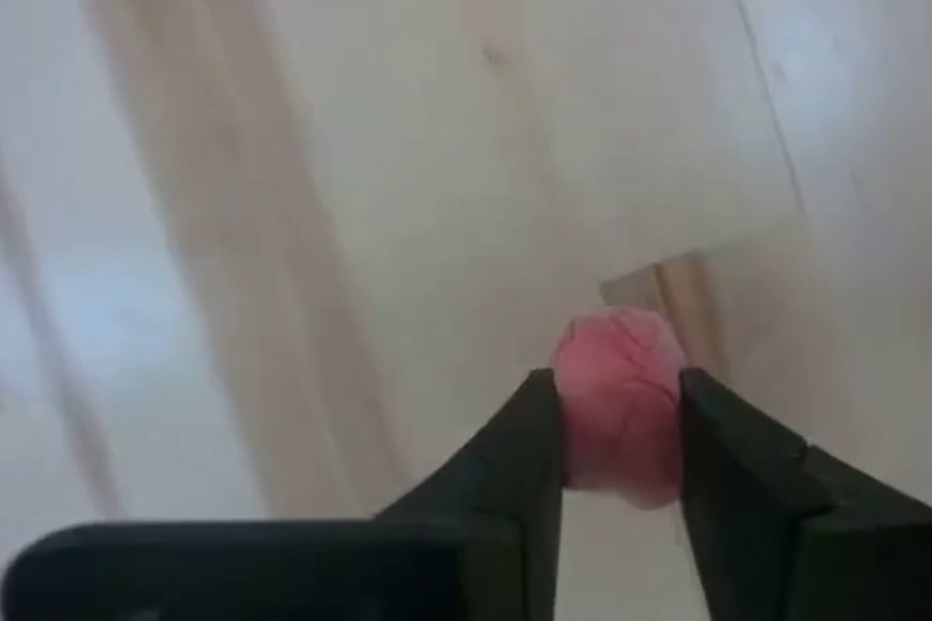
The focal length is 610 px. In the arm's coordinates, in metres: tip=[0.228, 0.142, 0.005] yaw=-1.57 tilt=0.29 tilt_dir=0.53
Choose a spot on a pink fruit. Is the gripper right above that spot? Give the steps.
Pink fruit: pixel (619, 406)
Where the gripper would land: (615, 389)
Gap right in the image ≈ 0.001 m
Gap up in the image ≈ 0.002 m
Image right, in the arm's axes = (cos(yaw), sin(yaw)) = (cos(-1.57), sin(-1.57)) = (0.001, -1.000)
Image up, in the arm's axes = (-sin(yaw), cos(yaw)) = (1.000, 0.001)
Move = gap right * image right + gap up * image up = 0.001 * (0.001, -1.000) + 0.002 * (1.000, 0.001) = (0.002, -0.001) m
New position = tip + move = (0.228, 0.142) + (0.002, -0.001) = (0.230, 0.141) m
Distance to move = sqrt(0.002^2 + (-0.001)^2) = 0.002 m
Lined up (within 0.02 m)? 0.002 < 0.02, so yes
